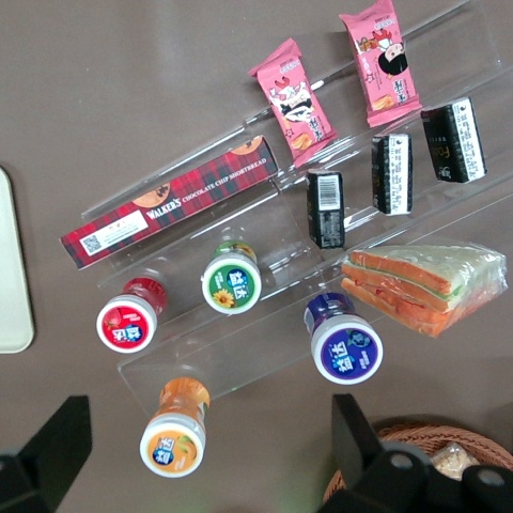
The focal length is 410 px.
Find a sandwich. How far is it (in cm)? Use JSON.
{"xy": [426, 288], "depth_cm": 29.7}
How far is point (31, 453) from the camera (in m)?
0.106
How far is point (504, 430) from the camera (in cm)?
60.1
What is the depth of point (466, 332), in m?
0.567
